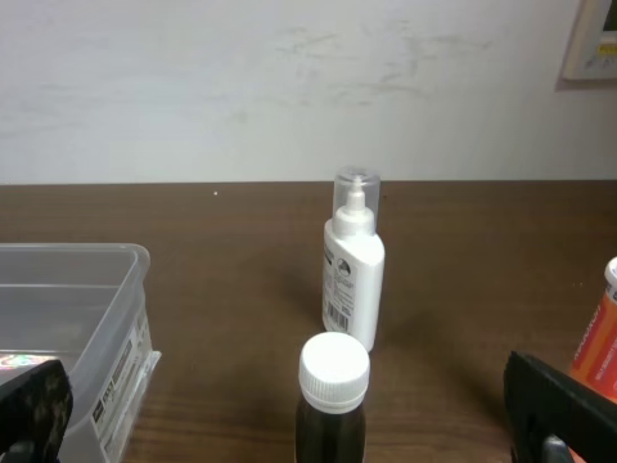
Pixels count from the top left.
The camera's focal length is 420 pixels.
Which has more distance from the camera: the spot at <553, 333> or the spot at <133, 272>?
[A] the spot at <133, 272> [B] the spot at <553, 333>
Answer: B
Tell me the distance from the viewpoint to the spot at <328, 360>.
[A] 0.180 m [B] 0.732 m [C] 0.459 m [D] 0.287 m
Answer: A
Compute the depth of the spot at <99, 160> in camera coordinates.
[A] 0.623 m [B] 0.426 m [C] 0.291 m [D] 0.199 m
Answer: A
